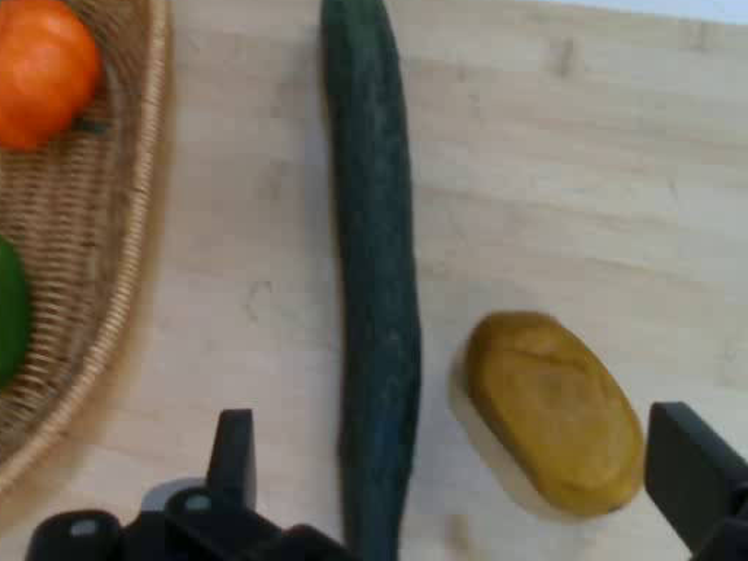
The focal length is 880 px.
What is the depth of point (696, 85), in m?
0.44
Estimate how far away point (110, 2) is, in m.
0.49
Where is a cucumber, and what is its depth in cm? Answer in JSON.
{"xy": [360, 51], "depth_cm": 43.4}
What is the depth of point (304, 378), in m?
0.43
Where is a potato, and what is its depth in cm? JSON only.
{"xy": [546, 394], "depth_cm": 35.2}
